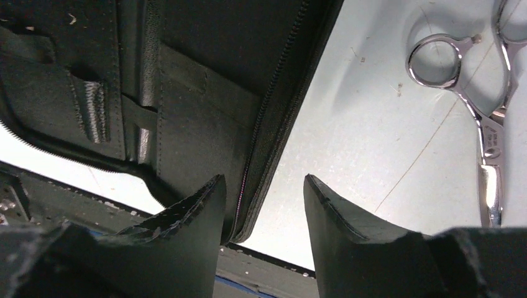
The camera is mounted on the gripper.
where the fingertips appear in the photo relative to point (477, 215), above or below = above
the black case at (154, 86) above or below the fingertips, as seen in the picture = above
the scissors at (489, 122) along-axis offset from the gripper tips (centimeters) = 1.9
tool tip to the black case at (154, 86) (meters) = 0.093
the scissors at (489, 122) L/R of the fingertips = right
